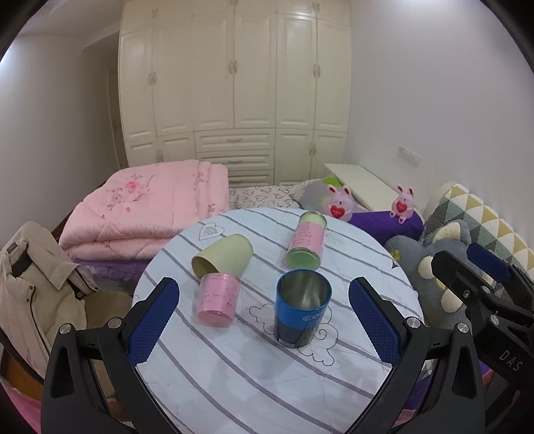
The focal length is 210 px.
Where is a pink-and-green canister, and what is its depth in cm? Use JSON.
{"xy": [305, 245], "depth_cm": 36.3}
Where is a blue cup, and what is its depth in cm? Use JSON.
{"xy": [302, 312], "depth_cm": 20.3}
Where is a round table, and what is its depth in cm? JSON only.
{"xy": [234, 384], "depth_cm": 20.7}
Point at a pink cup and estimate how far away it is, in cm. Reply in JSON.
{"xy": [217, 300], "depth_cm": 27.2}
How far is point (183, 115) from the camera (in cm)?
169.7
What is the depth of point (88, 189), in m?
2.131
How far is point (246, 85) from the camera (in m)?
1.612
